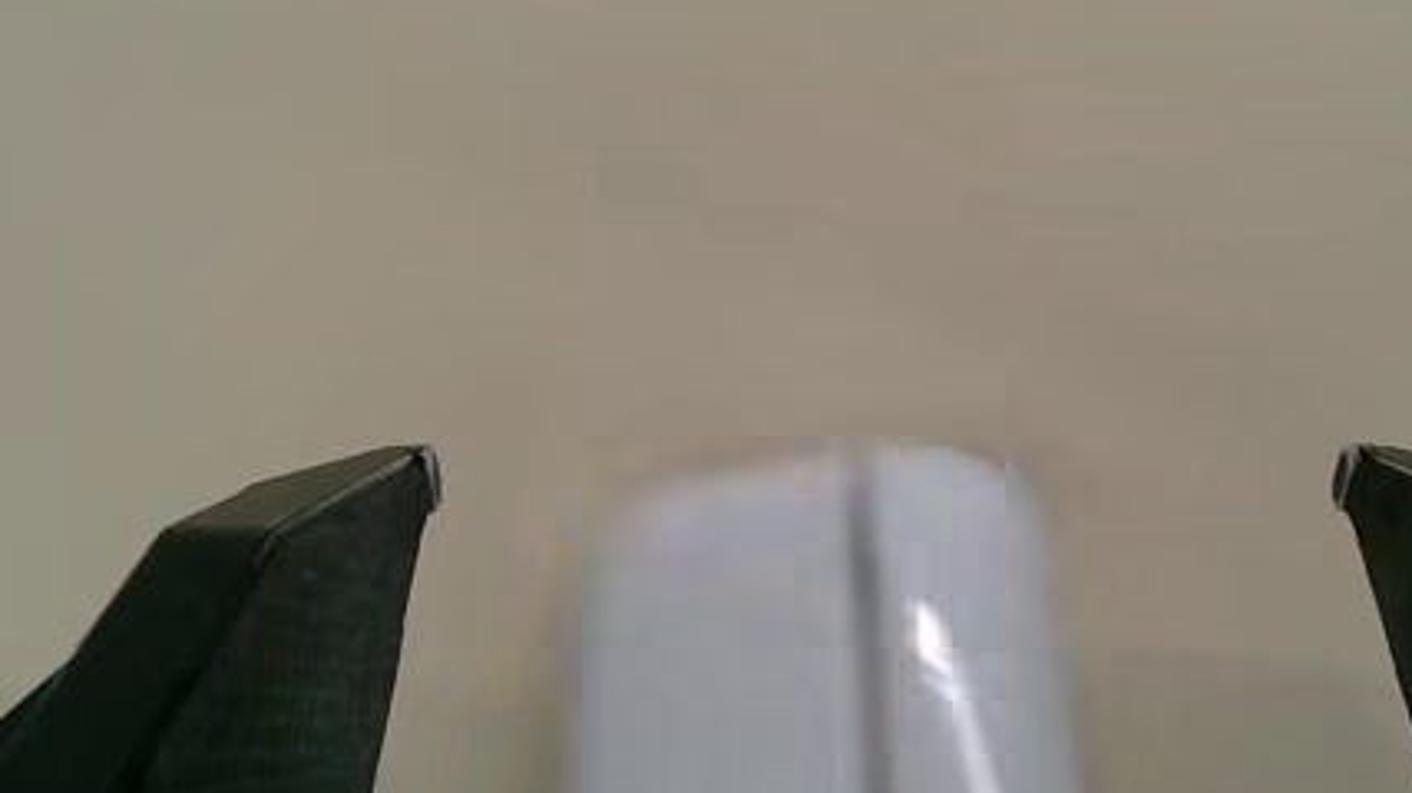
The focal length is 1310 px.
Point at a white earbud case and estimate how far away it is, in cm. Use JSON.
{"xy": [834, 768], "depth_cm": 9.8}
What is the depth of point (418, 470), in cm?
9.4
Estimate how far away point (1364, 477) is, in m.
0.10
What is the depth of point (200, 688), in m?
0.06
